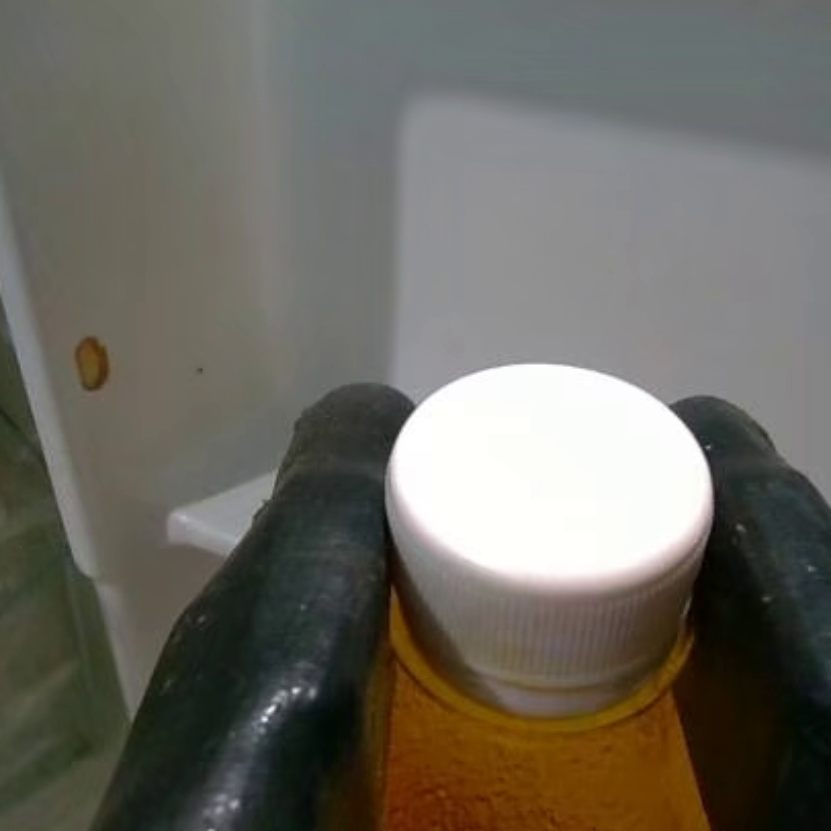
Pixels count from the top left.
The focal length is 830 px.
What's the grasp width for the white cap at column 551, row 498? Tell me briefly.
The true width of the white cap at column 551, row 498 is 26 mm.
